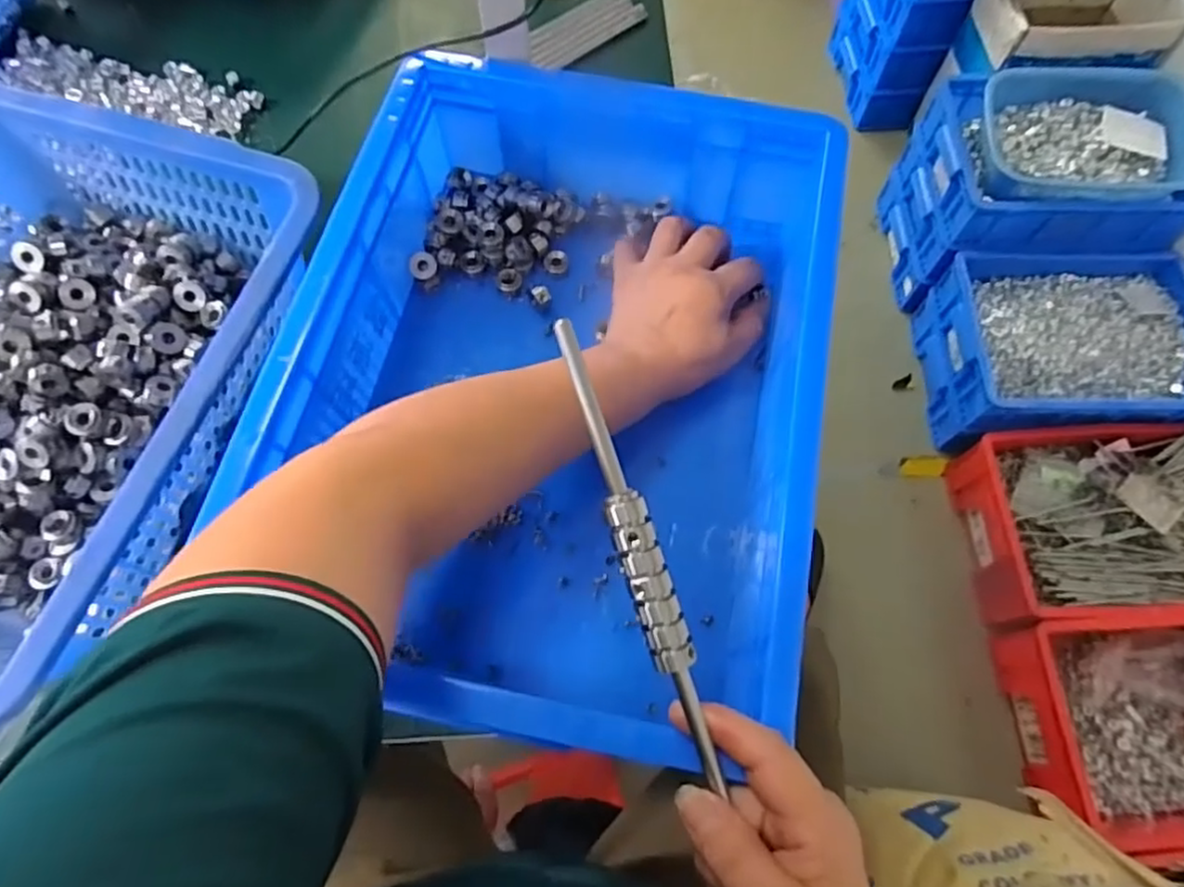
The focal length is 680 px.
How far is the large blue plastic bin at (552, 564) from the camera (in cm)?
44.0
